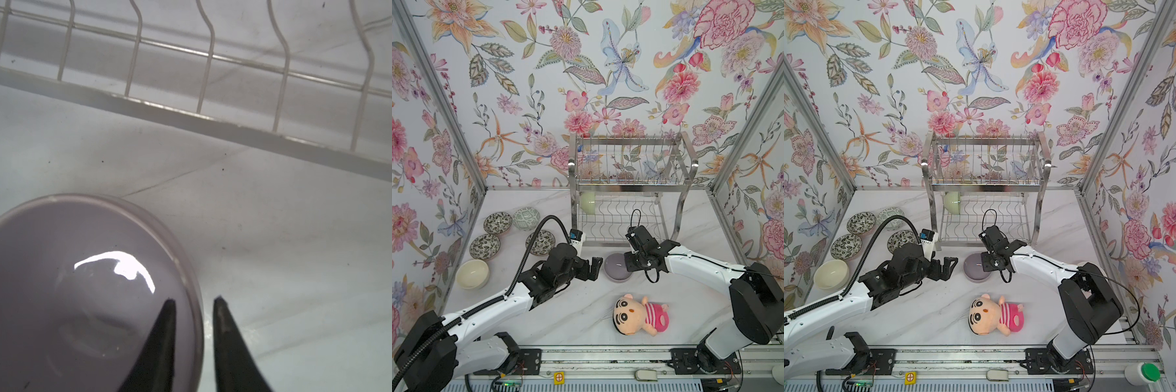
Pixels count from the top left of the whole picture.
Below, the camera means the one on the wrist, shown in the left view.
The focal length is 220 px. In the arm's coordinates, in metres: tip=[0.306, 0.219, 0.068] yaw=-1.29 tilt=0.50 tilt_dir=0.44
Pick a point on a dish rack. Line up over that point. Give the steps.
Dish rack: pixel (192, 126)
Where the gripper would land: (190, 310)
Gap right in the image ≈ -0.002 m
Gap up in the image ≈ 0.090 m
Image right, in the arm's axes = (cos(yaw), sin(yaw)) = (cos(-1.29), sin(-1.29)) = (0.277, -0.961)
Image up, in the arm's axes = (-sin(yaw), cos(yaw)) = (0.961, 0.277)
Move = gap right * image right + gap up * image up = -0.002 * (0.277, -0.961) + 0.090 * (0.961, 0.277) = (0.086, 0.027) m
Target = tip + move = (0.306, 0.219) + (0.086, 0.027) = (0.392, 0.246) m
Distance to move = sqrt(0.086^2 + 0.027^2) = 0.090 m
Lined up before the move (within 0.02 m)? 0.090 >= 0.02, so no
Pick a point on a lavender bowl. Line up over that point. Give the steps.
Lavender bowl: pixel (64, 299)
Where the gripper would land: (190, 310)
Gap right in the image ≈ -0.082 m
Gap up in the image ≈ -0.015 m (measured in the arm's xy plane; from this camera angle, the point appears above the landing spot)
Image right, in the arm's axes = (cos(yaw), sin(yaw)) = (cos(-1.29), sin(-1.29)) = (0.277, -0.961)
Image up, in the arm's axes = (-sin(yaw), cos(yaw)) = (0.961, 0.277)
Move = gap right * image right + gap up * image up = -0.082 * (0.277, -0.961) + (-0.015) * (0.961, 0.277) = (-0.037, 0.075) m
Target = tip + move = (0.306, 0.219) + (-0.037, 0.075) = (0.269, 0.294) m
Distance to move = sqrt((-0.037)^2 + 0.075^2) = 0.084 m
Lined up before the move (within 0.02 m)? 0.084 >= 0.02, so no
